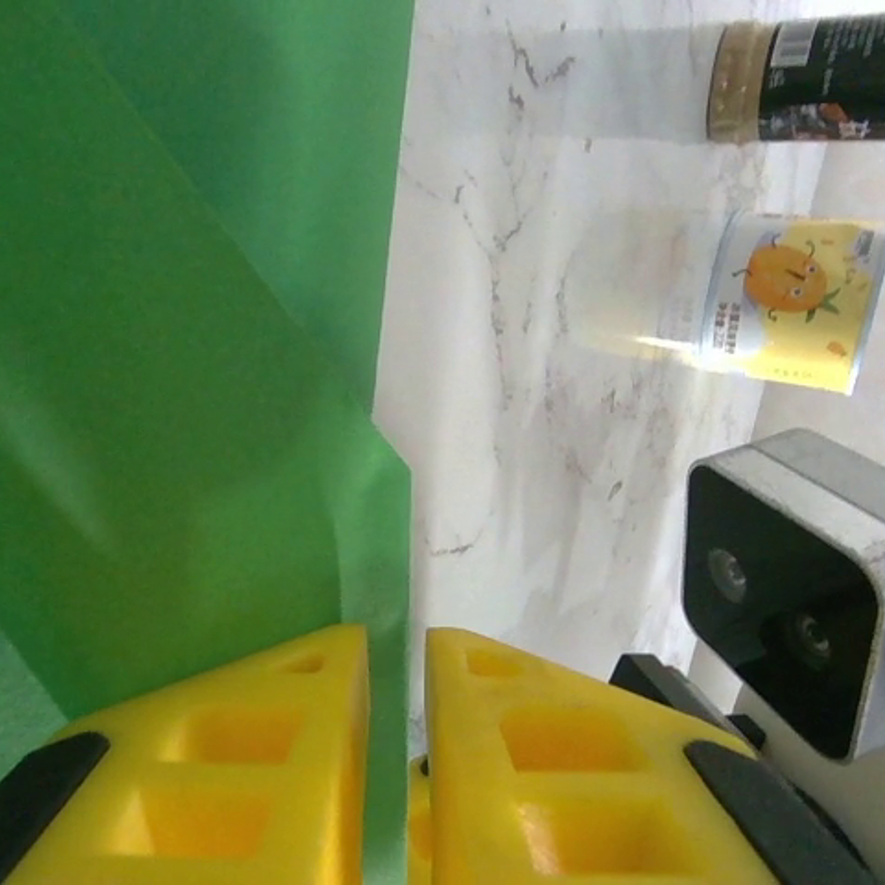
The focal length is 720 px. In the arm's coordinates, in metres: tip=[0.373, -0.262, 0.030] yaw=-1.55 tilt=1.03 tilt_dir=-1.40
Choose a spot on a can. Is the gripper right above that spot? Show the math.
Can: pixel (795, 284)
Spot straight below the gripper: (342, 640)
Offset right in the picture ≈ 0.272 m
Offset up in the picture ≈ 0.010 m
Picture right, in the arm's axes = (cos(yaw), sin(yaw)) = (cos(-1.55), sin(-1.55)) = (0.021, -1.000)
Picture up, in the arm's axes = (-sin(yaw), cos(yaw)) = (1.000, 0.021)
Move = offset right * picture right + offset up * picture up = 0.272 * (0.021, -1.000) + 0.010 * (1.000, 0.021) = (0.016, -0.272) m
New position = tip + move = (0.373, -0.262) + (0.016, -0.272) = (0.389, -0.534) m
Length of the move = sqrt(0.016^2 + (-0.272)^2) = 0.272 m
Lined up (within 0.02 m)? 0.272 >= 0.02, so no
